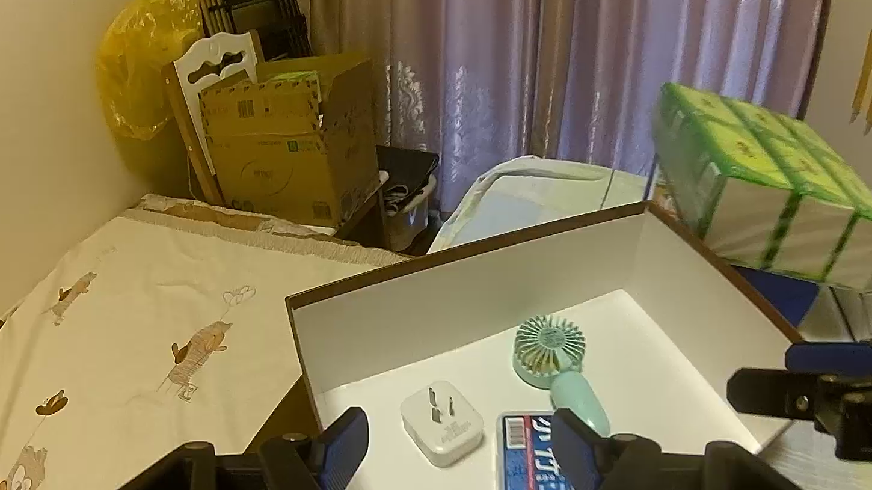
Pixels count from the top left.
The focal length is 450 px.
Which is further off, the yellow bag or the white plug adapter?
yellow bag
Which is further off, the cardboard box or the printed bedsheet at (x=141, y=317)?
cardboard box
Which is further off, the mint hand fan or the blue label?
mint hand fan
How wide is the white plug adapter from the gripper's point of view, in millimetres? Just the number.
54
